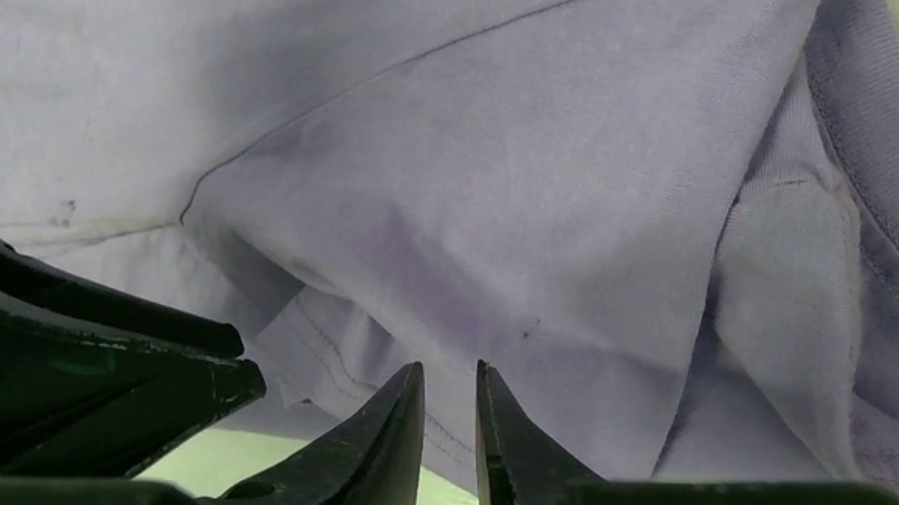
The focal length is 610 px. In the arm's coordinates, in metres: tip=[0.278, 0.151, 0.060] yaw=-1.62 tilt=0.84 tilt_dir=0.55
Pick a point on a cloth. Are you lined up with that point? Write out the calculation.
Cloth: pixel (600, 166)
Spot straight below the gripper: (513, 346)
Error right in the image ≈ 0.021 m
Error up in the image ≈ 0.051 m
Image right, in the arm's axes = (cos(yaw), sin(yaw)) = (cos(-1.62), sin(-1.62)) = (-0.049, -0.999)
Image up, in the arm's axes = (-sin(yaw), cos(yaw)) = (0.999, -0.049)
Move = error right × image right + error up × image up = 0.021 × (-0.049, -0.999) + 0.051 × (0.999, -0.049) = (0.050, -0.023) m
Goal = tip + move = (0.278, 0.151) + (0.050, -0.023) = (0.328, 0.128) m
Distance to move = √(0.050² + (-0.023)²) = 0.055 m
Lined up (within 0.02 m)? 0.055 ≥ 0.02, so no
